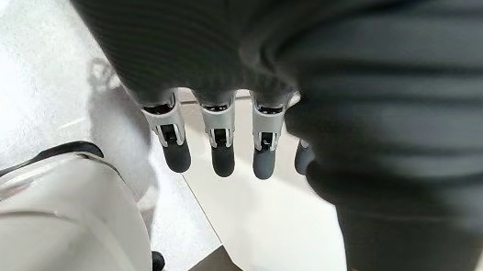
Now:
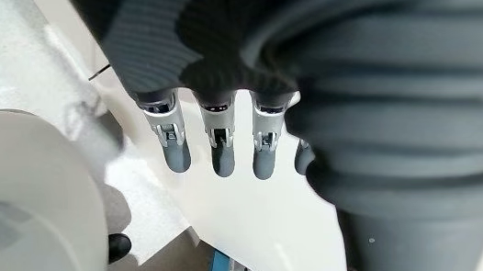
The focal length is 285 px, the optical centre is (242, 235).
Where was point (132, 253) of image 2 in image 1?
[165, 270]
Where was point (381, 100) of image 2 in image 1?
on the gripper
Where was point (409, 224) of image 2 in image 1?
on the gripper
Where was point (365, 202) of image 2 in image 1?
on the gripper
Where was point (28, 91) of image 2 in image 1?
[79, 110]
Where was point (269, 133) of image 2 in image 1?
on the gripper
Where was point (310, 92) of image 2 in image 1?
on the gripper
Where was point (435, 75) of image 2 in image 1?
on the gripper
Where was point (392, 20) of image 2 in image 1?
on the gripper
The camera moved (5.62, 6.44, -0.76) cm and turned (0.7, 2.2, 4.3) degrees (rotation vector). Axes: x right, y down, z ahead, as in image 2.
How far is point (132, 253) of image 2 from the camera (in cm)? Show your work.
Same point in image 1: (165, 270)
Lens distortion: small
Without the rotation = (165, 270) rotated by (-0.7, -2.2, -4.3) degrees = (156, 280)
Shift in y = 280 − 253 = 27 px
Pixels from centre = 280 − 235 = 45 px
Depth = (focal length × move down − pixels from centre × move ahead) / shift = (285 × 6.44 − 45 × (-0.76)) / 27 = (1835.4 − (-34.2)) / 27 = 1869.6 / 27 = 69.2 cm
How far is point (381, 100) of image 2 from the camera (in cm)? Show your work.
Same point in image 1: it moves with the camera, so can't triangulate
Depth by eye ≈ 4.7 cm
